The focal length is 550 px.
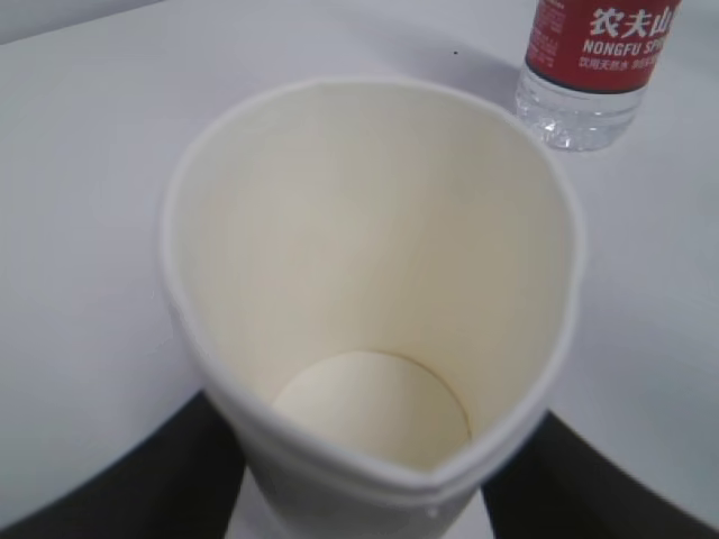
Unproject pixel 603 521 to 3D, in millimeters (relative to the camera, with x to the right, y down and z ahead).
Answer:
(30, 33, 70)

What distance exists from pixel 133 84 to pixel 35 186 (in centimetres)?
11.2

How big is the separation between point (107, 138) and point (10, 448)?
0.583 ft

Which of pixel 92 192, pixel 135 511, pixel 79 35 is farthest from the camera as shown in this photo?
pixel 79 35

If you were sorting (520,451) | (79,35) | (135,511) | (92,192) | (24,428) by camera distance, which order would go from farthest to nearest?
(79,35) → (92,192) → (24,428) → (520,451) → (135,511)

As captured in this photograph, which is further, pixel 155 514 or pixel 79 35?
pixel 79 35

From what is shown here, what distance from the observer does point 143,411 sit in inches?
7.11

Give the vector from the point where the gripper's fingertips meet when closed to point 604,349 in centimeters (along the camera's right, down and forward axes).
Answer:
(9.3, 0.5, 9.9)

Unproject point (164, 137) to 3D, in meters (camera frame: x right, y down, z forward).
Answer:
(-0.107, -0.063, 0.300)

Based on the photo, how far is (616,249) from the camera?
0.874ft

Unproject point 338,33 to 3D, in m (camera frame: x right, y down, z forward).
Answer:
(-0.019, -0.176, 0.440)

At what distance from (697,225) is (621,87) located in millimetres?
84

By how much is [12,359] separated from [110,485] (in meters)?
0.138

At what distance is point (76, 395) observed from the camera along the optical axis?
0.180m

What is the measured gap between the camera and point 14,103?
307 mm

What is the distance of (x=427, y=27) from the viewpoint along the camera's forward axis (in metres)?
0.475

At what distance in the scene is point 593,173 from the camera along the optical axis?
1.029 ft

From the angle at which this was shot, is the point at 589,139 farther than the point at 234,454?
Yes

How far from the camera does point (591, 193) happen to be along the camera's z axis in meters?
0.299

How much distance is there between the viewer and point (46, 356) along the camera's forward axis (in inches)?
7.43

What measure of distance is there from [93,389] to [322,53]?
303mm

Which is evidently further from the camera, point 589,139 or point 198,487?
point 589,139

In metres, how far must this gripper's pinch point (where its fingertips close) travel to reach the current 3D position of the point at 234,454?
0.030

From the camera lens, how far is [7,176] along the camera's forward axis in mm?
259

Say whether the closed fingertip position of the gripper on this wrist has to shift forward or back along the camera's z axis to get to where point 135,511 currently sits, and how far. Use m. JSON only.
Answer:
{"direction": "back", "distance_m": 0.051}

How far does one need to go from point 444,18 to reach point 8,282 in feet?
1.367

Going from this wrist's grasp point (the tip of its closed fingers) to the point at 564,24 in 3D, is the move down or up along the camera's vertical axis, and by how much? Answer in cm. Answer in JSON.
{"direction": "up", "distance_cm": 15.4}
